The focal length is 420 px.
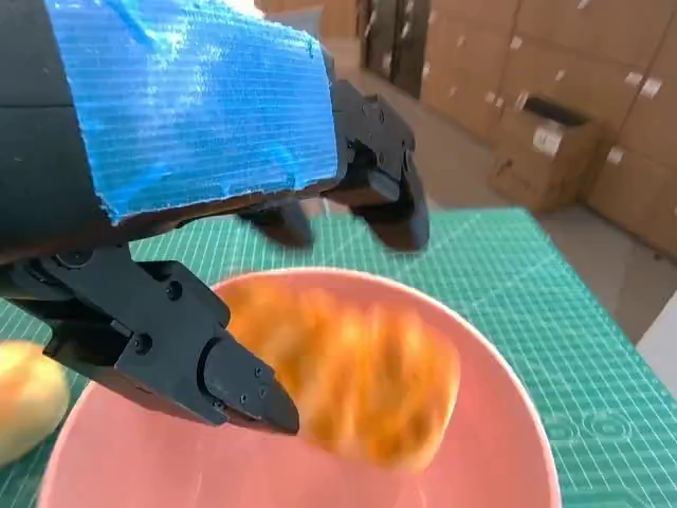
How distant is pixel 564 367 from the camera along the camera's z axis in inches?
12.31

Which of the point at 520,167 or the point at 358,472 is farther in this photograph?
the point at 520,167

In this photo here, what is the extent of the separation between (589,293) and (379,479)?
0.268m

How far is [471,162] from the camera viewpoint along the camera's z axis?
7.017 feet

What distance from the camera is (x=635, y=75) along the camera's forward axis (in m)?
1.509

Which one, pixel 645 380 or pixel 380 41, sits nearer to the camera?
pixel 645 380

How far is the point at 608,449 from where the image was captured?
26.3 centimetres

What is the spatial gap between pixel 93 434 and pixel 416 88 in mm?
3002

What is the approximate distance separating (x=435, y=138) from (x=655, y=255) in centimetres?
123.7

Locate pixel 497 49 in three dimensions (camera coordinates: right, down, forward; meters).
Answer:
(0.800, -1.034, 2.050)

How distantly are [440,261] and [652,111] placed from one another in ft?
5.216

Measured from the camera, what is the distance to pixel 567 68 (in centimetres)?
174.2

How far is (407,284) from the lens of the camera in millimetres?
381

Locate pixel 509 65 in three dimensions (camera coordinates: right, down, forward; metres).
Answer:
(0.841, -0.936, 2.010)

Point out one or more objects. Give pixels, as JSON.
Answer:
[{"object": "bread", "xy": [365, 382]}]

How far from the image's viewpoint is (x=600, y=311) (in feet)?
1.179

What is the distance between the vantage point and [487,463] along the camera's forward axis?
20.1 cm

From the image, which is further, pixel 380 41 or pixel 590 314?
pixel 380 41
